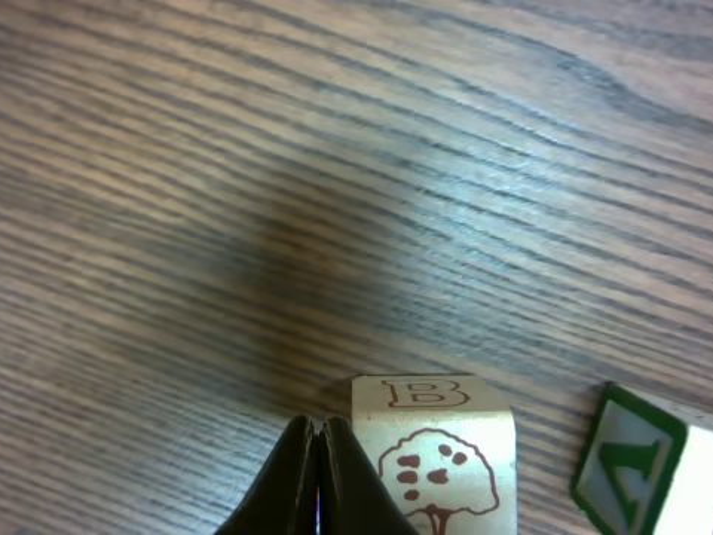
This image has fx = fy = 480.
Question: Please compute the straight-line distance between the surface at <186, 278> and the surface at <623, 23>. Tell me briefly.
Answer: 5 inches or so.

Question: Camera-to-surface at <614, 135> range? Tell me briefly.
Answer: I'd estimate 5 inches.

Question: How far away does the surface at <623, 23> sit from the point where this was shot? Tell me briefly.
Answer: Estimated at 5 inches.

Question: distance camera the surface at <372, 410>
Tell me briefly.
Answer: Its depth is about 4 inches.

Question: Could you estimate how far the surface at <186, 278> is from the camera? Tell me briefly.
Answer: Around 5 inches.

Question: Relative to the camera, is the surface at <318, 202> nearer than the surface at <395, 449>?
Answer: no

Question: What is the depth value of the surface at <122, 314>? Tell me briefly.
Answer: Close to 5 inches.

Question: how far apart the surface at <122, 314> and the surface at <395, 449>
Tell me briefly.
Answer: 3 inches

